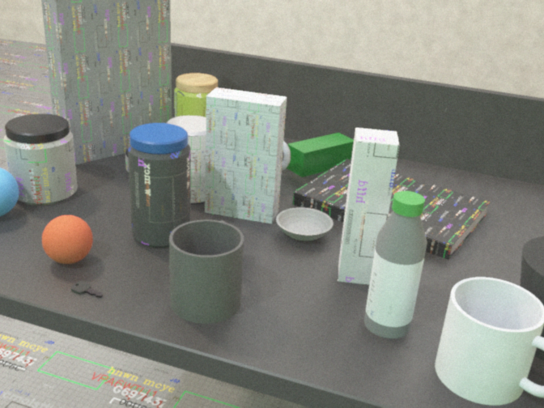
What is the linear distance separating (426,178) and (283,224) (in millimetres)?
309

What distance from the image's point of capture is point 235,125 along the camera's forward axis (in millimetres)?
818

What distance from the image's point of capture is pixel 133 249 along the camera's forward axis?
79.0 cm

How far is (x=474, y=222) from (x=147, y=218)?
17.69 inches

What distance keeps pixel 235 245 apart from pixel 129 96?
43.5cm

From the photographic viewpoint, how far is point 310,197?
90.4cm

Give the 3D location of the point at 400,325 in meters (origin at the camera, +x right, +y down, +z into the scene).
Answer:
(0.133, 0.126, 0.658)

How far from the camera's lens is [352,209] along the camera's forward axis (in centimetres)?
70.8

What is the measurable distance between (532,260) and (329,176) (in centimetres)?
39.6

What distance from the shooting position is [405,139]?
120.0cm

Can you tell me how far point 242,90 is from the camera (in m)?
1.272

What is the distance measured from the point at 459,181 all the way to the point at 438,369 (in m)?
0.484

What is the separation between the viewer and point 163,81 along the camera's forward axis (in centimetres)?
104.9

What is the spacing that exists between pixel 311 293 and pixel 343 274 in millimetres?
48

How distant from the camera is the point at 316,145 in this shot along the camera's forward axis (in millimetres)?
1026

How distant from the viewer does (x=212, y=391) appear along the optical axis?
4.966ft

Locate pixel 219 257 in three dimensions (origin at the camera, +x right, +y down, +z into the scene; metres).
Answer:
(-0.052, 0.054, 0.635)

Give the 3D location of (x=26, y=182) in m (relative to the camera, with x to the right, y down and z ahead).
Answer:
(-0.330, -0.029, 0.856)
